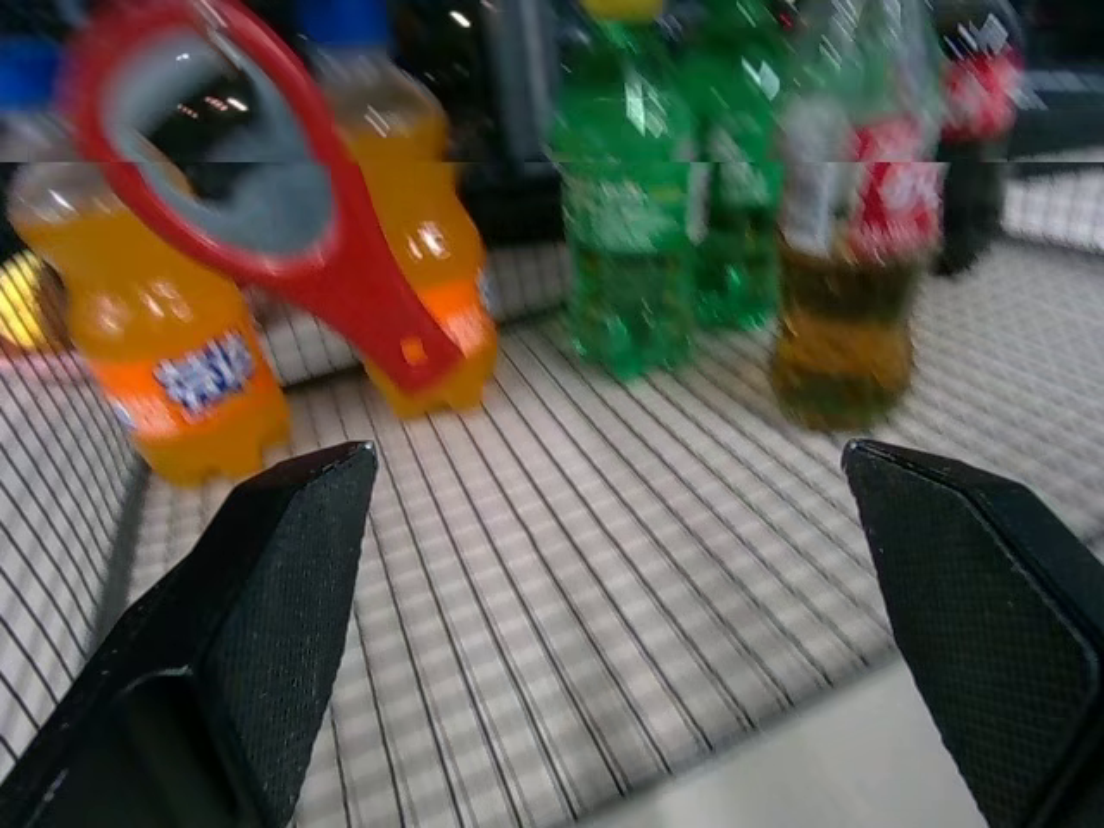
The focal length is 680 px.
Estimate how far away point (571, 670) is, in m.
0.189
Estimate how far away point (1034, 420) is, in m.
0.254
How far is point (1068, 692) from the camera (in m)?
0.060
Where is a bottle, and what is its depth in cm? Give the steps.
Pixel: (859, 116)
Endpoints: (782, 211), (937, 217)
Size in pixels = sqrt((937 - 782)^2 + (217 - 211)^2) = 155 px
Real size: about 5.1 cm
Depth = focal length * real size / size in pixels = 680 * 5.1 / 155 = 22.4 cm
